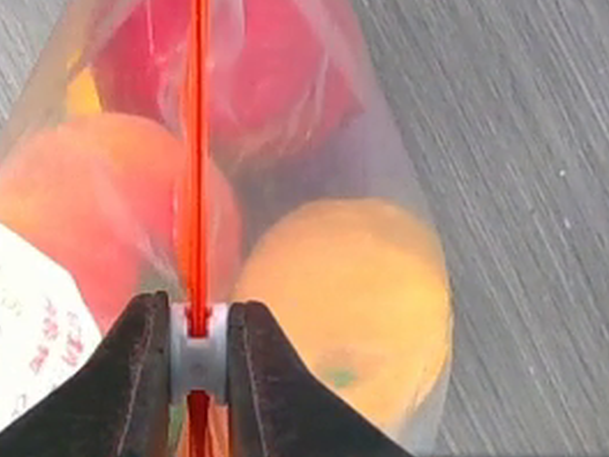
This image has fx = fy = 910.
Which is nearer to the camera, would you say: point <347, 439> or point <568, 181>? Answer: Of point <347, 439> and point <568, 181>, the camera is closer to point <347, 439>.
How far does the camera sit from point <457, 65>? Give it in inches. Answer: Measured from the camera, point <457, 65> is 15.3 inches away.
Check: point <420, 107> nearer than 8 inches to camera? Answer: no
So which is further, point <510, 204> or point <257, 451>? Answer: Given point <510, 204> and point <257, 451>, the farther one from the lens is point <510, 204>.
